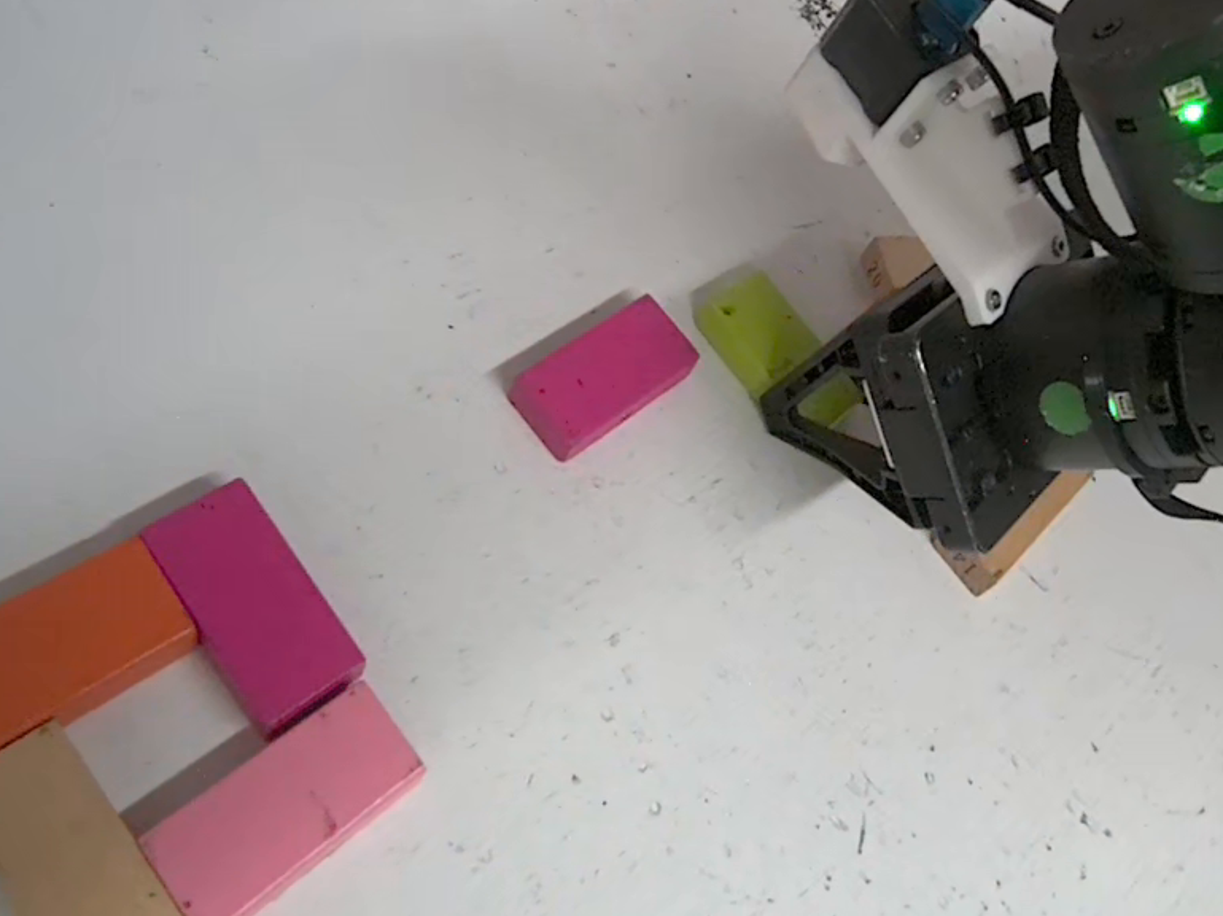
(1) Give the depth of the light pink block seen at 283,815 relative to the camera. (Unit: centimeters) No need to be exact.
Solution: 26 cm
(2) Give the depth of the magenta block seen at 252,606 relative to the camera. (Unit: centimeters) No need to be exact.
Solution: 28 cm
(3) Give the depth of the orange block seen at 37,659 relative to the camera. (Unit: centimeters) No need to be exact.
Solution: 26 cm
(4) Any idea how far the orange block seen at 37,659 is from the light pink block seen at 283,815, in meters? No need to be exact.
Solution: 0.07 m
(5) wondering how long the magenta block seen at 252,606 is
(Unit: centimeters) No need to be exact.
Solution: 6 cm
